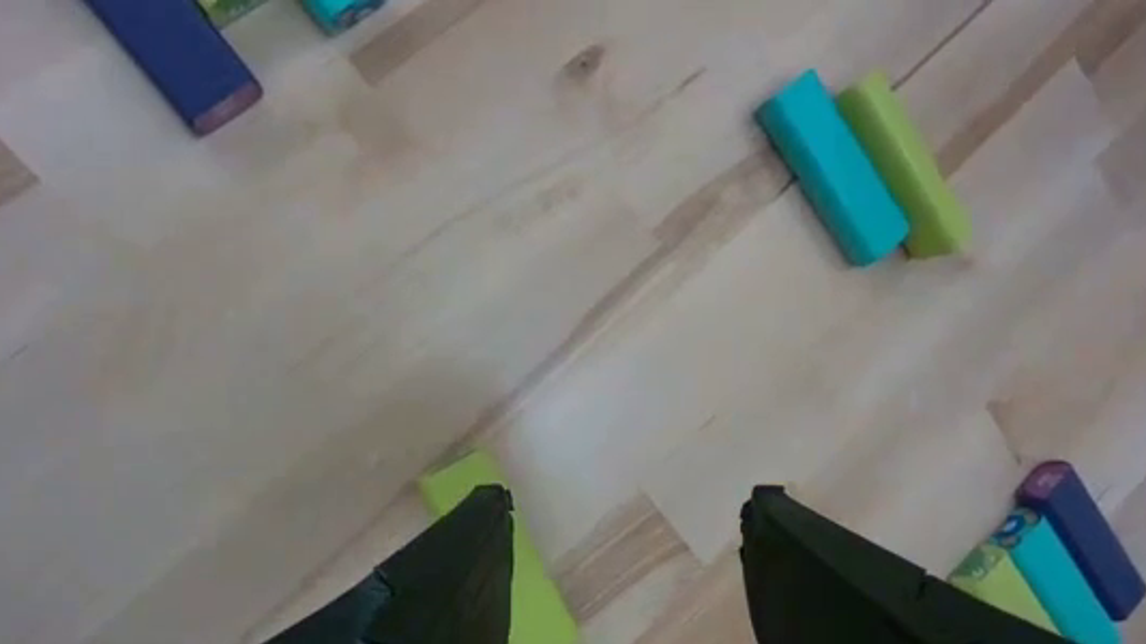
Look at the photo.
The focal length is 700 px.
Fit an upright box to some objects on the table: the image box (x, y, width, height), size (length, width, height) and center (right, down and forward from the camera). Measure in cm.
- turquoise block: [755, 71, 155, 195], [7.3, 2.7, 1.6], [9.9, -5.7, 27.8] cm
- lime green block: [837, 73, 135, 185], [7.4, 2.0, 2.4], [12.6, -5.8, 28.2] cm

